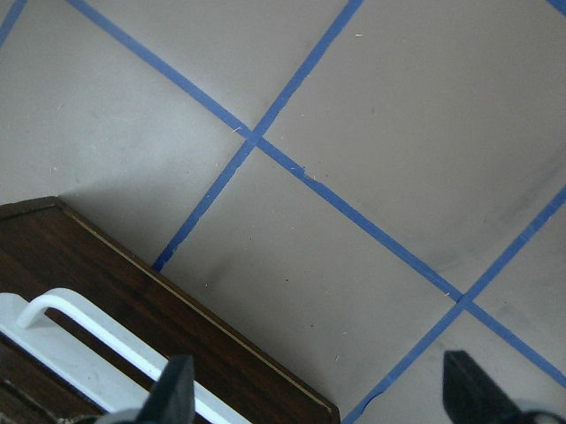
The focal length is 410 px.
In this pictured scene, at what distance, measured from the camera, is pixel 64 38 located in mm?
366

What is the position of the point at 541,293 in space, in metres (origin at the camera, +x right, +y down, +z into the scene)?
(0.232, 0.077, 0.373)

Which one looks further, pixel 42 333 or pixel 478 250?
pixel 478 250

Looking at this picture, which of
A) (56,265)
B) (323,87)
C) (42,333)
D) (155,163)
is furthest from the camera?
(155,163)

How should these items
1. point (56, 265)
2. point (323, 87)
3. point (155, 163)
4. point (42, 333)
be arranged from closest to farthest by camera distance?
1. point (42, 333)
2. point (56, 265)
3. point (323, 87)
4. point (155, 163)

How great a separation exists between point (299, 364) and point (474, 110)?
285 mm

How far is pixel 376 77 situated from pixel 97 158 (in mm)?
265

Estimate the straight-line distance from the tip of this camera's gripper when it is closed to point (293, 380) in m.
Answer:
0.257

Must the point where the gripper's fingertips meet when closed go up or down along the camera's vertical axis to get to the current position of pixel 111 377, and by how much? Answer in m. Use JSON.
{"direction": "down", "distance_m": 0.045}

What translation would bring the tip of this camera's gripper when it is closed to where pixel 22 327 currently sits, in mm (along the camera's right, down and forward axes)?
(-168, 10, 81)

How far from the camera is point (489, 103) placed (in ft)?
1.143

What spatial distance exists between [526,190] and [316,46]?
8.77 inches

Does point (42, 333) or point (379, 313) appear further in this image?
point (379, 313)

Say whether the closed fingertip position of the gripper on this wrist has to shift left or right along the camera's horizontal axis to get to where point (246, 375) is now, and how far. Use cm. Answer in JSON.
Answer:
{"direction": "left", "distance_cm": 4.7}

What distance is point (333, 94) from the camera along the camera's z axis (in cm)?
35.7

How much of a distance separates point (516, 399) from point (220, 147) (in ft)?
1.219

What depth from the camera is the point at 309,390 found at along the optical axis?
399 mm

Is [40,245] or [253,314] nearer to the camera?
[40,245]

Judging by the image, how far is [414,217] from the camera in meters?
0.370

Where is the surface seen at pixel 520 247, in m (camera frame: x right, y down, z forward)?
(0.209, 0.035, 0.367)

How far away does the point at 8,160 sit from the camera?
0.391m

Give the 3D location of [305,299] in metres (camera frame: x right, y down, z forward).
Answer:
(0.016, 0.086, 0.391)

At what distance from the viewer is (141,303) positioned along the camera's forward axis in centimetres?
33.9

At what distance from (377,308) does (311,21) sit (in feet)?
0.872

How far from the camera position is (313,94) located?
1.176 ft

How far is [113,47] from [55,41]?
2.17 inches

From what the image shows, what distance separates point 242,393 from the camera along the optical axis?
1.080ft
